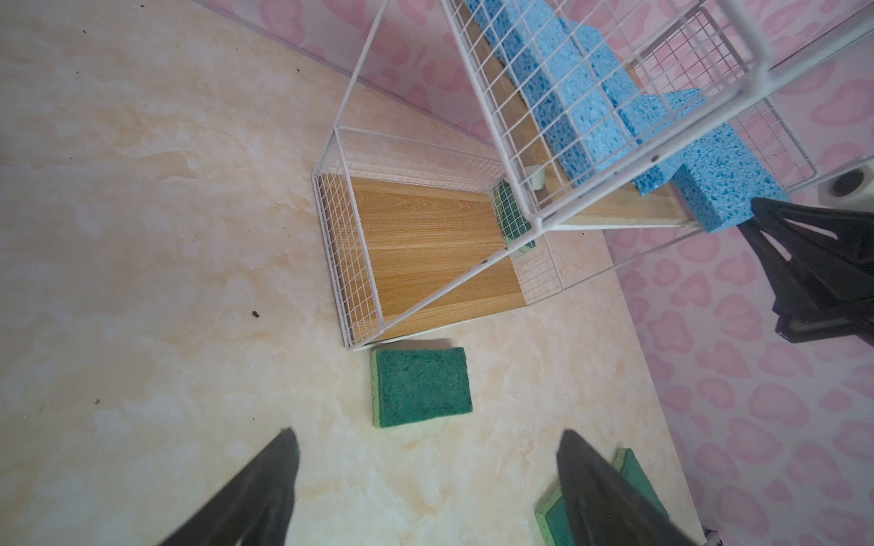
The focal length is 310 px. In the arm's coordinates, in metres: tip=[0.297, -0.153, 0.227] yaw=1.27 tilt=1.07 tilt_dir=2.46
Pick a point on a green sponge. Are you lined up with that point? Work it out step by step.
Green sponge: pixel (420, 383)
Spot straight below the gripper: (282, 445)
Gap right in the picture ≈ 0.122 m
Gap up in the picture ≈ 0.053 m
Picture right, in the arm's axes = (cos(yaw), sin(yaw)) = (cos(1.27), sin(1.27)) = (0.296, 0.955)
Picture up, in the arm's axes = (-sin(yaw), cos(yaw)) = (-0.955, 0.296)
Move = gap right × picture right + gap up × picture up = 0.122 × (0.296, 0.955) + 0.053 × (-0.955, 0.296) = (-0.015, 0.132) m
Goal = tip + move = (0.297, -0.153) + (-0.015, 0.132) = (0.282, -0.021) m
Distance to move = √((-0.015)² + 0.132²) = 0.133 m
Lined up (within 0.02 m)? 0.133 ≥ 0.02, so no
